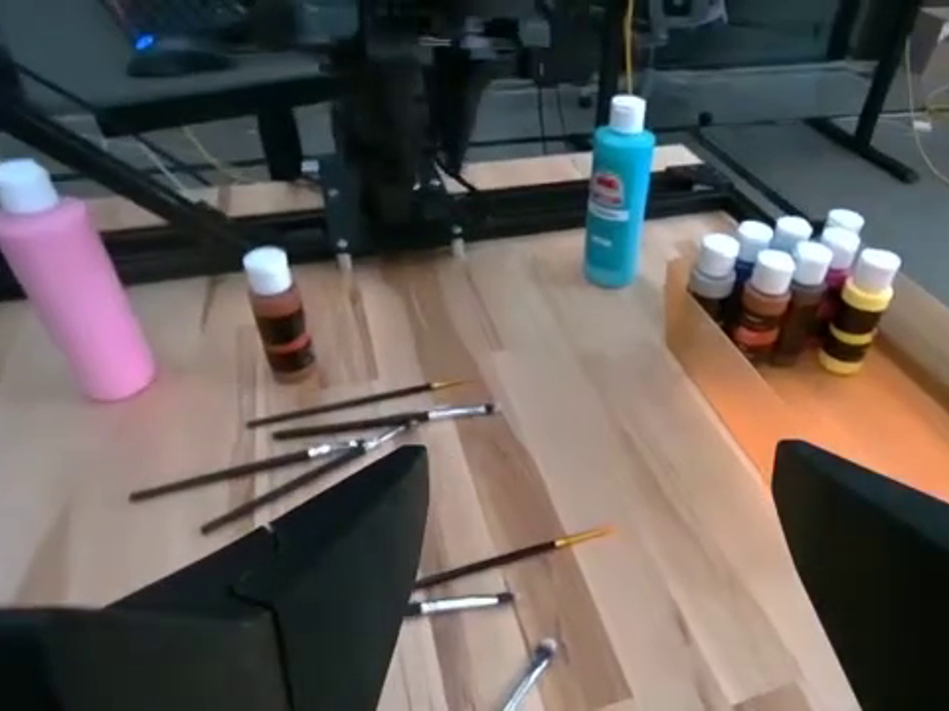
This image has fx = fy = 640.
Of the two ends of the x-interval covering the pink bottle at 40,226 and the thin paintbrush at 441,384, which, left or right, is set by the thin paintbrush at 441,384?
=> Right.
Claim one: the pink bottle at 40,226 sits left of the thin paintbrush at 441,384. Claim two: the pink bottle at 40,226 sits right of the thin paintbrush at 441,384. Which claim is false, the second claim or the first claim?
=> The second claim.
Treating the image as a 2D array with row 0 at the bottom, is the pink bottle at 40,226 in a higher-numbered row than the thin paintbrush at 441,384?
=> Yes.
